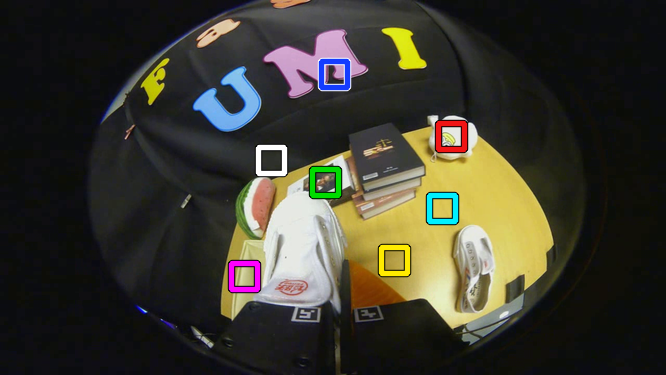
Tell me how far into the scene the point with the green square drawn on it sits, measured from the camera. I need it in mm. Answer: 540
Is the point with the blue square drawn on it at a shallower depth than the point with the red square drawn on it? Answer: No
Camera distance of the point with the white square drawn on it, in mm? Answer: 820
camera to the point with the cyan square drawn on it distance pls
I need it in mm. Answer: 395
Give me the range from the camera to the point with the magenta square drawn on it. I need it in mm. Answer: 319
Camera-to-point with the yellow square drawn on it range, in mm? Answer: 363
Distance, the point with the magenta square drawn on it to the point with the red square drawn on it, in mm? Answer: 732
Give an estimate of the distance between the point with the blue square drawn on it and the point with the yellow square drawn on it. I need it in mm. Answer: 776
